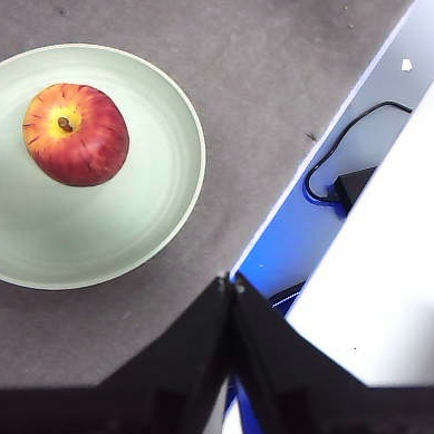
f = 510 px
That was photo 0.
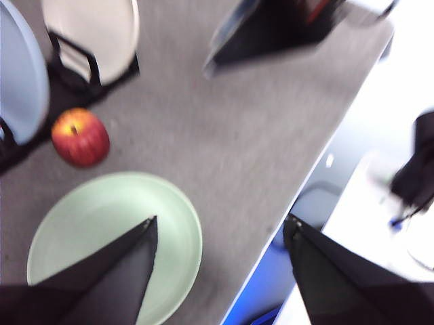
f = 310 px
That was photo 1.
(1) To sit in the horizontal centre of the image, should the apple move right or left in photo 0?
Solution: right
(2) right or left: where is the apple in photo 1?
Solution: left
